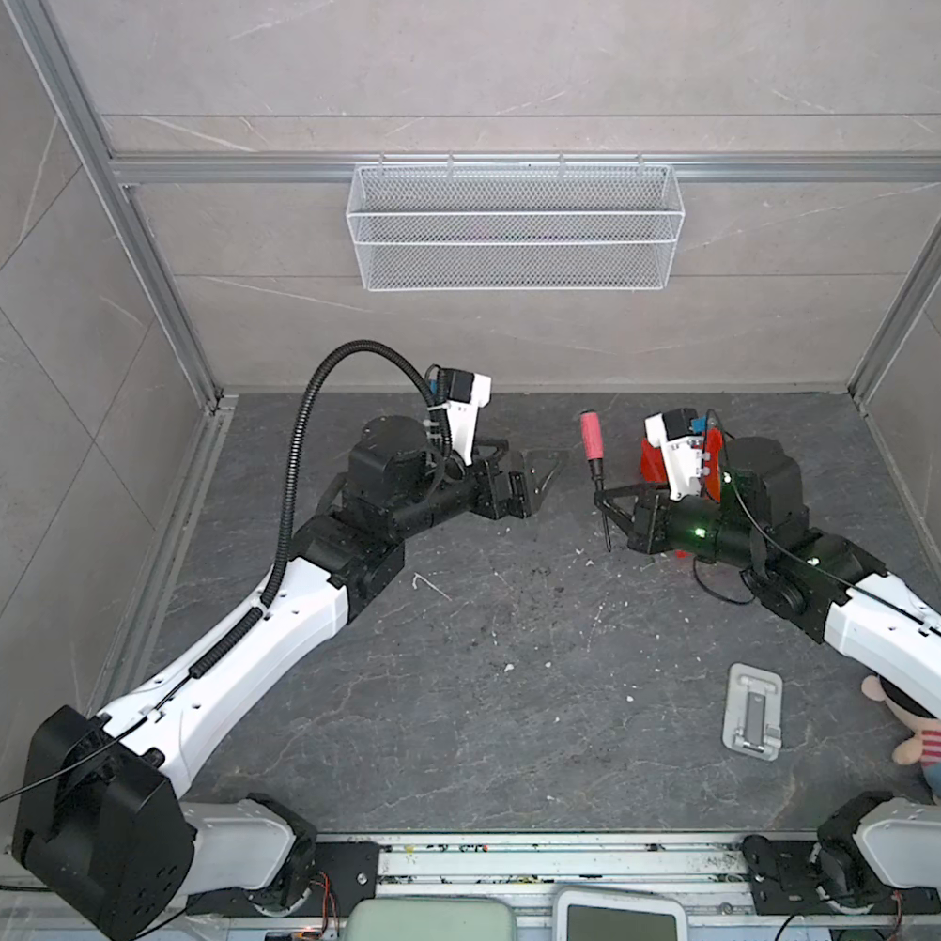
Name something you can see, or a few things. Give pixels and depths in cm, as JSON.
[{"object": "clear plastic holder", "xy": [752, 720], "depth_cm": 84.8}]
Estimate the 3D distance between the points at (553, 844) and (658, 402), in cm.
73.0
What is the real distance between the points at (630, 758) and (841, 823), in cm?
24.4
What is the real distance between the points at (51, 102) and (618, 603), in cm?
97.9
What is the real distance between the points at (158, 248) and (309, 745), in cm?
75.9
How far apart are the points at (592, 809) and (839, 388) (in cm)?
88.0
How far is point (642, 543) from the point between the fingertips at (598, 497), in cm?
10.7
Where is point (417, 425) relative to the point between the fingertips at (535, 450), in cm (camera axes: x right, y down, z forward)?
-11.0, -2.2, -14.6
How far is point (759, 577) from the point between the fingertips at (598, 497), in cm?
22.3
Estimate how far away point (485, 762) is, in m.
0.83
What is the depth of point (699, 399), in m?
1.24
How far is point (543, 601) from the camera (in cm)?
96.9
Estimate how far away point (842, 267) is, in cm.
109.1
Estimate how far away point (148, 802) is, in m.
0.39
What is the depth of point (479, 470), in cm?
65.4
